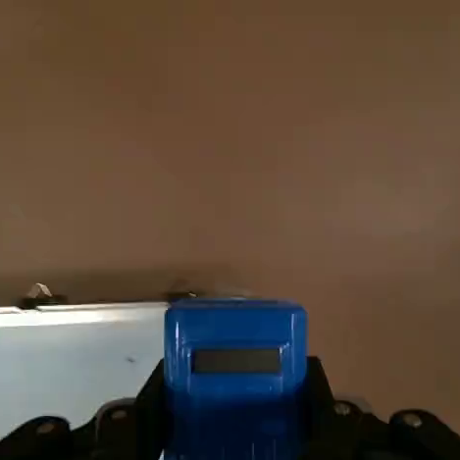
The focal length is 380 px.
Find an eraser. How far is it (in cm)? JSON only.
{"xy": [233, 368], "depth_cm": 13.0}
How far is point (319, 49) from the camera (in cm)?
33.0
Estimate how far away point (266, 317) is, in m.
0.133
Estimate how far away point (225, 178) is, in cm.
32.3
